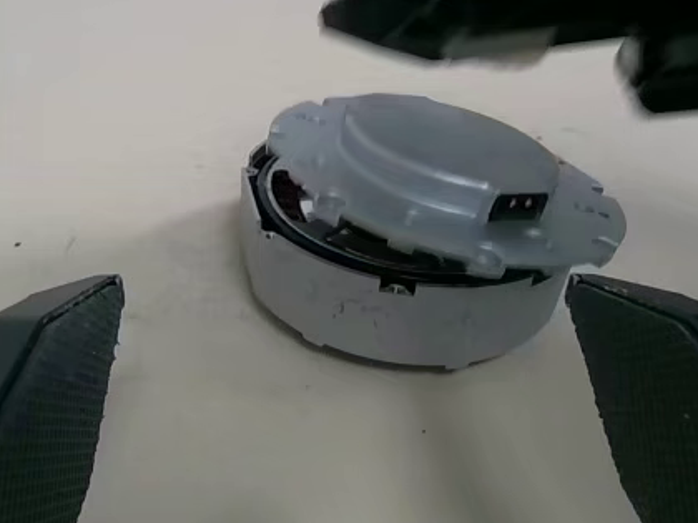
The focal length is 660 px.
Input: i need the depth for the motor housing located at 399,306
(Unit: inches) A rough figure will do. Leave out the unit.
Output: 6
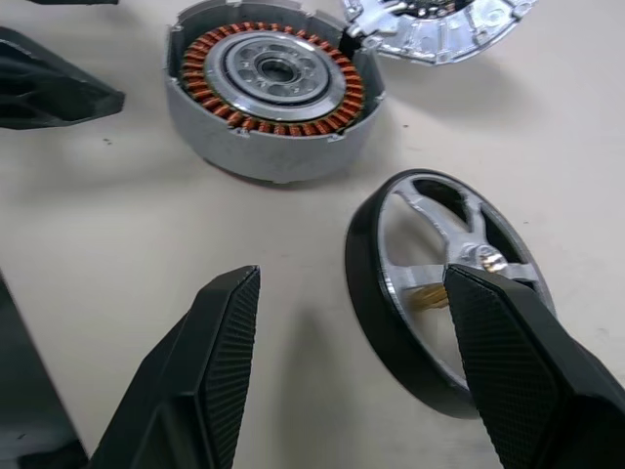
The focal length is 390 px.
Input: i need the depth for the rotor located at 430,287
(Unit: inches) A rough figure will do. Leave out the unit.
Output: 5
